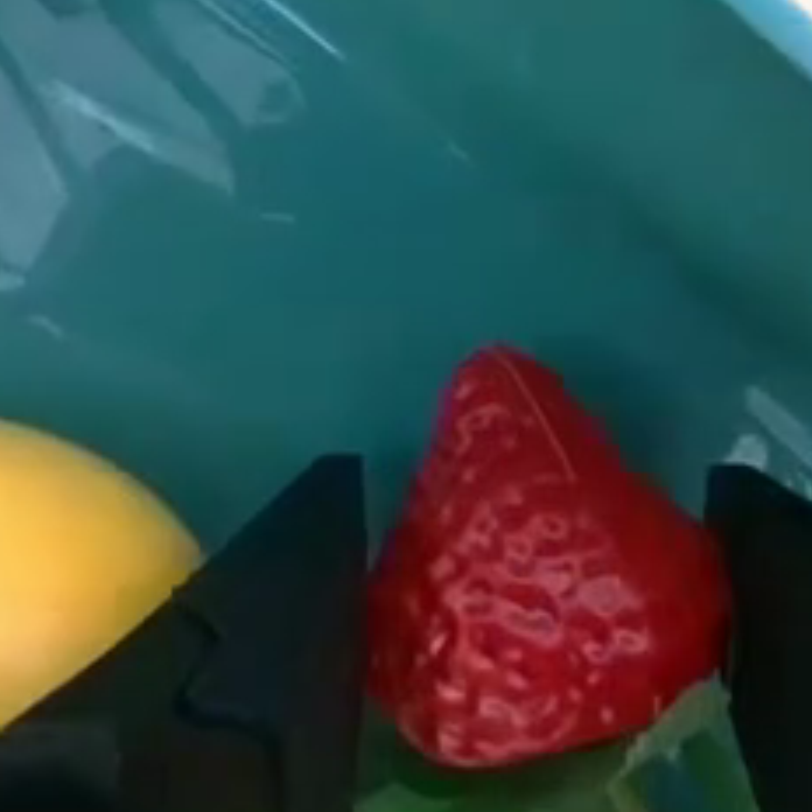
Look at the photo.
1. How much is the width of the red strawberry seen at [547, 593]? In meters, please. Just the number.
0.026
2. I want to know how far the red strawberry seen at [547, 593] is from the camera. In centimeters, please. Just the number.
8.4
